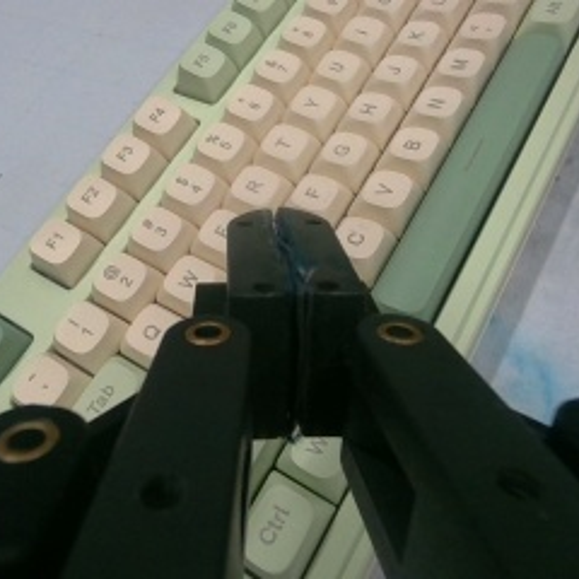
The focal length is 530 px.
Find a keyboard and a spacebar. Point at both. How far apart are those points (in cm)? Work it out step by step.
Keyboard: at (379, 114), depth ~ 17.0 cm
Spacebar: at (418, 273), depth ~ 14.3 cm
Difference in the image plane ~ 5.3 cm
Depth difference = 17.0 - 14.3 = 2.7 cm
Distance = sqrt(difference in the image plane**2 + depth difference**2) = sqrt(5.3**2 + 2.7**2) = 5.9 cm
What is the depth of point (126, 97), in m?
0.254
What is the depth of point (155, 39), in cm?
27.1
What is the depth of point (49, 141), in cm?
25.2
